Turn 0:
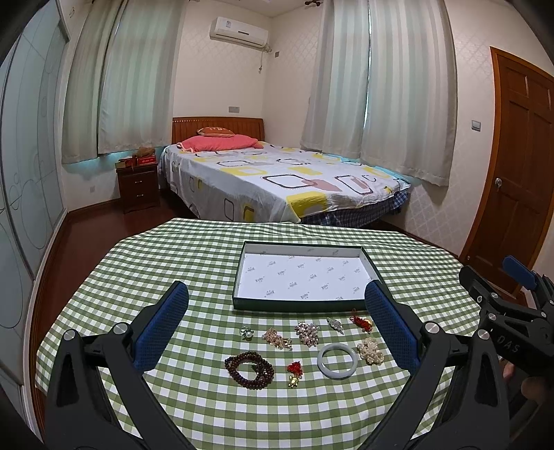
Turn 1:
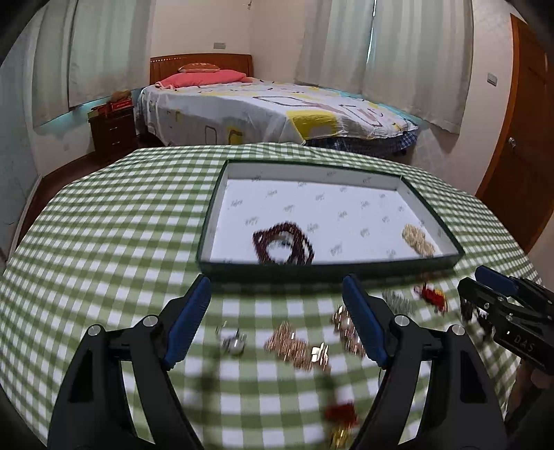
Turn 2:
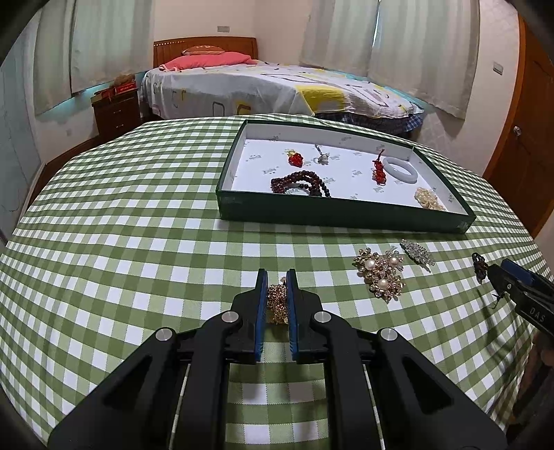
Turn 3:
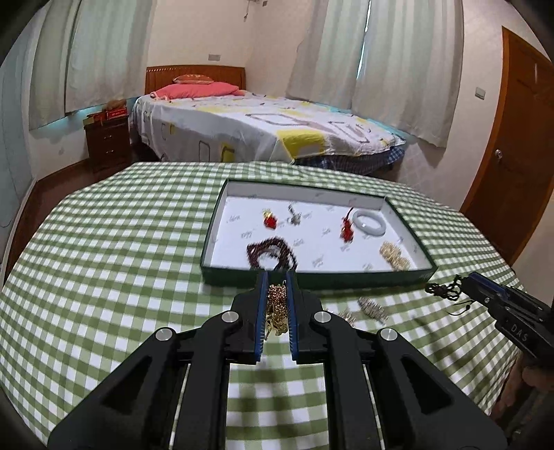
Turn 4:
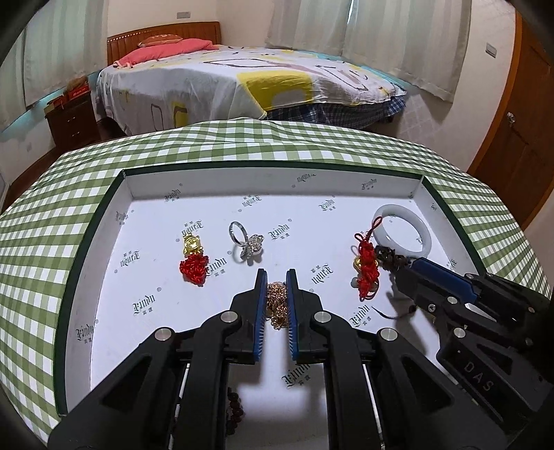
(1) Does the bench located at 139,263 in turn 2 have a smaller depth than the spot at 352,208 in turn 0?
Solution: yep
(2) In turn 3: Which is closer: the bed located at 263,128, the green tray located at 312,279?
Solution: green tray
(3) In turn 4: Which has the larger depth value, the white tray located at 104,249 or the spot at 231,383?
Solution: white tray located at 104,249
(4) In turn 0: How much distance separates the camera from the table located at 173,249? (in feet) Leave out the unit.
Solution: 1.8
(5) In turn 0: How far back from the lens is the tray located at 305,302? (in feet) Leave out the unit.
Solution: 1.2
